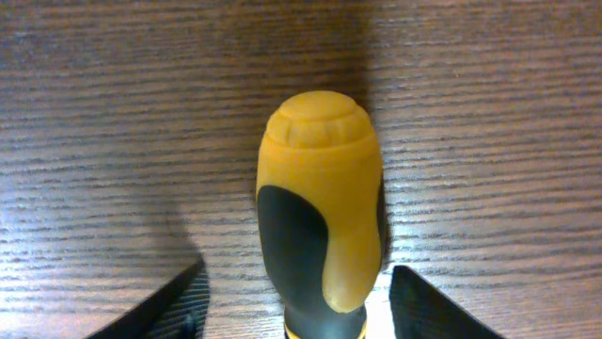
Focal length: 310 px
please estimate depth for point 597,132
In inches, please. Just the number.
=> 3.6
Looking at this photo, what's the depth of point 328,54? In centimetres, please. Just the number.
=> 7.6
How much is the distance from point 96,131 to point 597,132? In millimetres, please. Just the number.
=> 143
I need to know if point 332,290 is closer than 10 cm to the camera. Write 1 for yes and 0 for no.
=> 1
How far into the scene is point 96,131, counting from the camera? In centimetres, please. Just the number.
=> 7.7
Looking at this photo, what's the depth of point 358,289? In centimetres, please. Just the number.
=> 6.6
